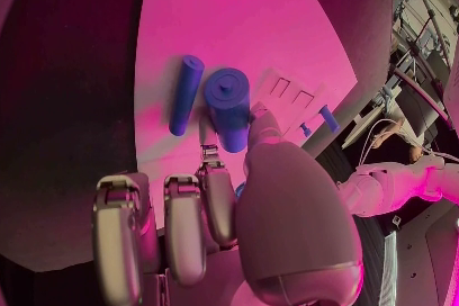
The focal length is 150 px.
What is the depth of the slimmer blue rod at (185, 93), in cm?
9.6
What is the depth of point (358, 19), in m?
0.132
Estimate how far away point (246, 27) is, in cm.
9.2
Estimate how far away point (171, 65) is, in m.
0.085
